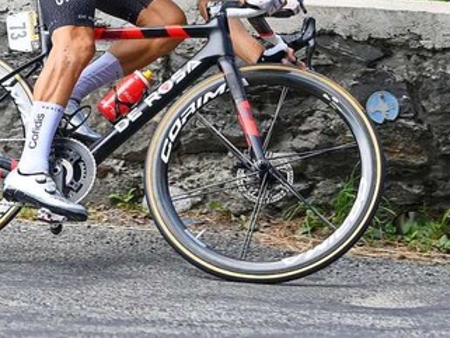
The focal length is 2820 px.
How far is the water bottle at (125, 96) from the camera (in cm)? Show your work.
Edge pixels: (103, 116), (151, 71)
True size ≈ 24.1 cm
Size in pixels = √((151 - 103)² + (116 - 71)²) = 66 px
Distance = focal length · true size / size in pixels = 2820 · 24.1 / 66 = 1029.7 cm
